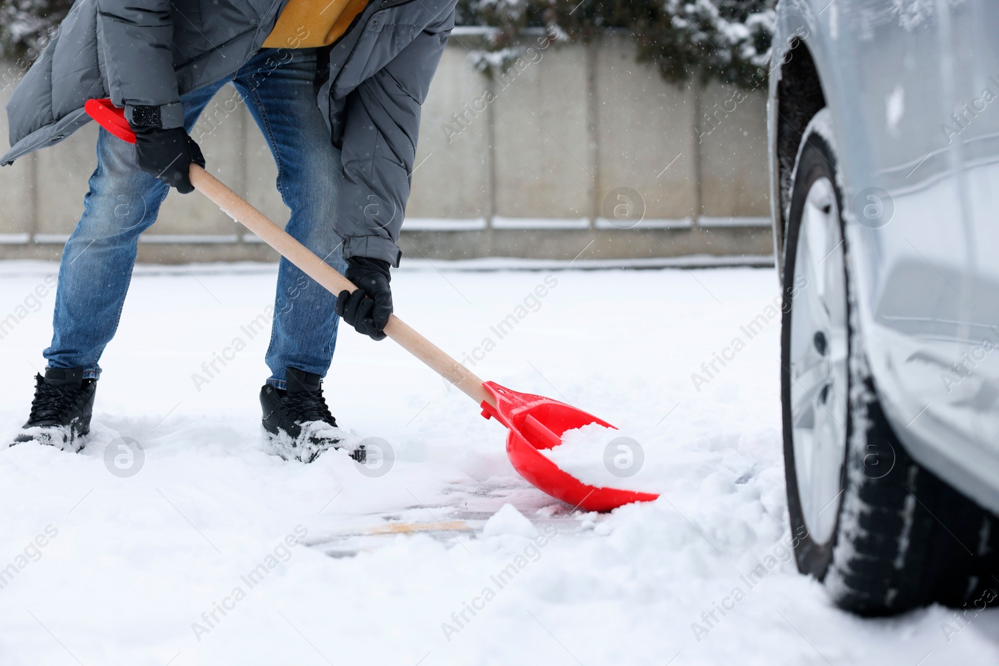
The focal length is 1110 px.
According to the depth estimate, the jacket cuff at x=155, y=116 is six feet from the camera.
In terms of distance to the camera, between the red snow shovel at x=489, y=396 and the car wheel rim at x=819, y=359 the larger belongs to the red snow shovel.
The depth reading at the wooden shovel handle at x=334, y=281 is seven feet.
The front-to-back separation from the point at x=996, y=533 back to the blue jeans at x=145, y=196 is two feet.
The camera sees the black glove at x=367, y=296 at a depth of seven feet.
